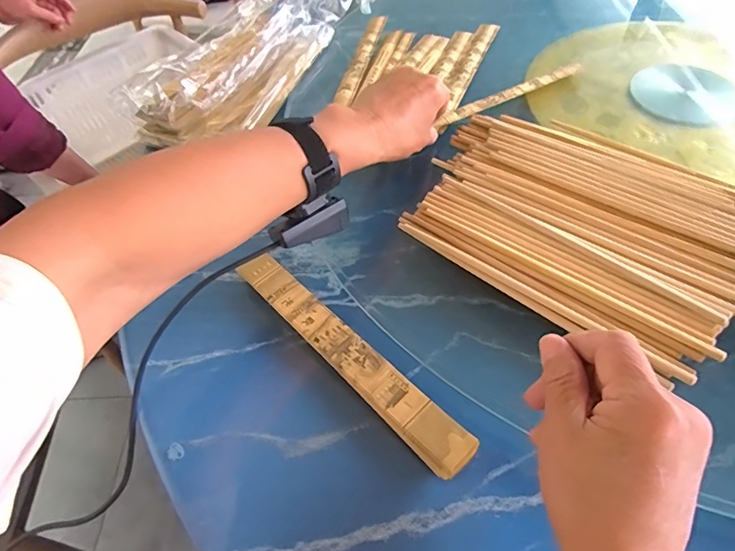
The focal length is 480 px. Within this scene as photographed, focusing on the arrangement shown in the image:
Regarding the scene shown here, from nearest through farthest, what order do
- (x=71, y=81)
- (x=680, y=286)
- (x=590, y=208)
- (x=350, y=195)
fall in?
(x=680, y=286)
(x=590, y=208)
(x=350, y=195)
(x=71, y=81)

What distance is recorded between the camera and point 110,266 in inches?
11.19

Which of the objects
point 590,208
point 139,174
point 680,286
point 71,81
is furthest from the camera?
point 71,81

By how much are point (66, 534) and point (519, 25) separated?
131.2cm

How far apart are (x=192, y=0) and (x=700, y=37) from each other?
0.95 m

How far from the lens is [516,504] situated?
34.4cm

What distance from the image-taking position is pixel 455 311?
43.9 centimetres

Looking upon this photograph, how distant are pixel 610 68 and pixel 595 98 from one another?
7.5 cm

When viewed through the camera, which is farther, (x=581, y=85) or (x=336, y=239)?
(x=581, y=85)

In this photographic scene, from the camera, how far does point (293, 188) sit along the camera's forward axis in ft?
1.22

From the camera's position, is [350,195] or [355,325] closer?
[355,325]

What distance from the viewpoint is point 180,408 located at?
0.42 m

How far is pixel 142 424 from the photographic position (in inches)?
15.52

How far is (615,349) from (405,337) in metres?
0.20

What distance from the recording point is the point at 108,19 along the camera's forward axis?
1009 millimetres

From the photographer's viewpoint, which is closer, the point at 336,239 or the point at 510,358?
the point at 510,358

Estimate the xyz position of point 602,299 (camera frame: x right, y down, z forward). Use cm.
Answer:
(19.7, 2.0, 40.2)

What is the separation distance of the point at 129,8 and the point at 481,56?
2.658 feet

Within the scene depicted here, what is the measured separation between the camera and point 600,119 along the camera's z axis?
57.7 cm

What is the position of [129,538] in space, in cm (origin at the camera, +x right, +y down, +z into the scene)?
(-49.9, 55.2, 100.7)

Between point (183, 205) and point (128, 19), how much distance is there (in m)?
0.97

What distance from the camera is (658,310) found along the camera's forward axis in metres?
0.38

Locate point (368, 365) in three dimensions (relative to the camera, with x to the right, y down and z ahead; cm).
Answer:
(0.0, 7.4, 39.1)
